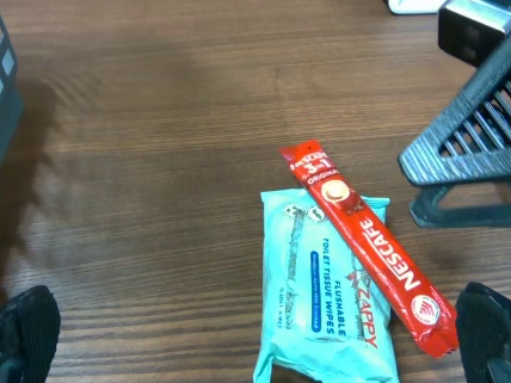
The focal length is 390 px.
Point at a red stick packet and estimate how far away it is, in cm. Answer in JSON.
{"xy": [426, 312], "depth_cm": 19.7}
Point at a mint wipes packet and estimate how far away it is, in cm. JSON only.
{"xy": [325, 337], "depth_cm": 18.7}
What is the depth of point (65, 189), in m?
0.281
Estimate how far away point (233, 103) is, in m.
0.346
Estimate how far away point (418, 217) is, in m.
0.219
